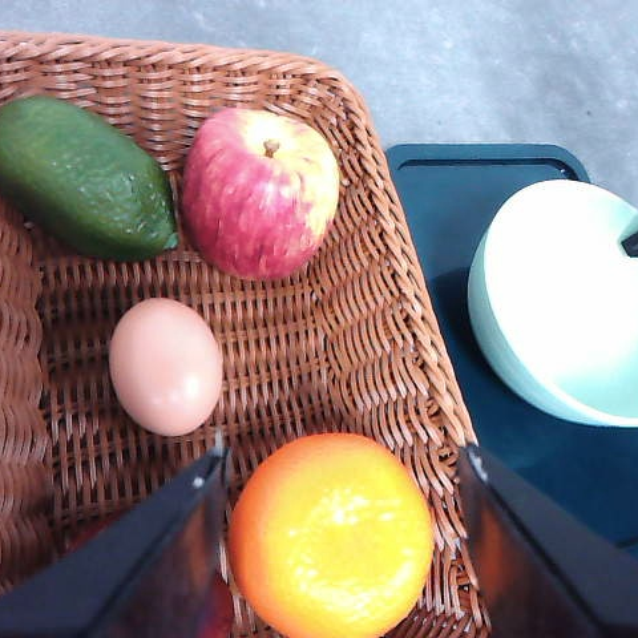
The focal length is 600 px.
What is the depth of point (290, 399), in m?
0.293
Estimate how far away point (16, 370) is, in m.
0.240
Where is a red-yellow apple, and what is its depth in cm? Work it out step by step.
Position in the image: (261, 192)
Endpoints: (245, 278), (273, 113)
Size in the image = sqrt((273 - 245)^2 + (278 - 113)^2) = 167 px
Actual size ≈ 7.6 cm
Depth = focal length * actual size / size in the image = 600 * 7.6 / 167 = 27.3 cm
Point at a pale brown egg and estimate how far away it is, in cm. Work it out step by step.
Position in the image: (166, 366)
Endpoints: (166, 299), (166, 436)
Size in the image = 436 - 299 = 137 px
Actual size ≈ 5.7 cm
Depth = focal length * actual size / size in the image = 600 * 5.7 / 137 = 25.0 cm
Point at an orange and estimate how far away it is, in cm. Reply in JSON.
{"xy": [332, 533], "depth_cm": 21.3}
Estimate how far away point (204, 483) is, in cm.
10.7
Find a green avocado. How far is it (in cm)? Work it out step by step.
Position in the image: (79, 174)
Endpoints: (48, 231), (119, 132)
Size in the image = sqrt((119 - 48)^2 + (231 - 132)^2) = 122 px
Actual size ≈ 5.3 cm
Depth = focal length * actual size / size in the image = 600 * 5.3 / 122 = 26.1 cm
